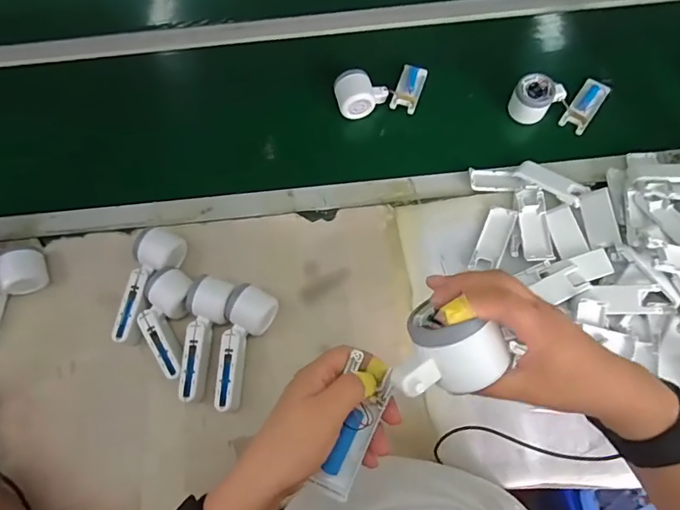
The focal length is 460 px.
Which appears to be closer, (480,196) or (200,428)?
(200,428)

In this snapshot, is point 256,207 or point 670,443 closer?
point 670,443

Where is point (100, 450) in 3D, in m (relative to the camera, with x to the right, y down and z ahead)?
(-0.317, 0.258, 0.596)

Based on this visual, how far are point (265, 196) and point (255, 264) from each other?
0.363ft

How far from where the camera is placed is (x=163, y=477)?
22.76 inches

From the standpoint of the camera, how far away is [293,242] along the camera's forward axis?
68.1 centimetres

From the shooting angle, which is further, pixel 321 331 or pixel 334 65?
pixel 334 65

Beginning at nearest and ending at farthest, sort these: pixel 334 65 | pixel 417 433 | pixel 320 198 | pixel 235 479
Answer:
pixel 235 479 < pixel 417 433 < pixel 320 198 < pixel 334 65

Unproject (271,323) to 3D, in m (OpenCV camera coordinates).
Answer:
(-0.095, 0.094, 0.626)

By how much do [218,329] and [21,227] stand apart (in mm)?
344

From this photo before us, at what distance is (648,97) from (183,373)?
0.814 m

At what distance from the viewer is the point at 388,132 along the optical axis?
0.730 meters

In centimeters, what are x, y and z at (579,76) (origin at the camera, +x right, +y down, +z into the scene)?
(38.0, -28.2, 74.5)

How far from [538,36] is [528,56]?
3.8cm

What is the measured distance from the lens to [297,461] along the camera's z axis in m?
0.290

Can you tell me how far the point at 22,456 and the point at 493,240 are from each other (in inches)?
27.40

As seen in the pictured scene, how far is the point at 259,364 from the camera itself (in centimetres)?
62.0

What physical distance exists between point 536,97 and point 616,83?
147 mm

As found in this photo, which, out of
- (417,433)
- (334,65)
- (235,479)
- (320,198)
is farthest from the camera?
(334,65)

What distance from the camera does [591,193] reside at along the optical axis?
64.6 centimetres

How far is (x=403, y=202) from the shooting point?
69.3cm

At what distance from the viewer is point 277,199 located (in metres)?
0.703

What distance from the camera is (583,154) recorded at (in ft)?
2.365
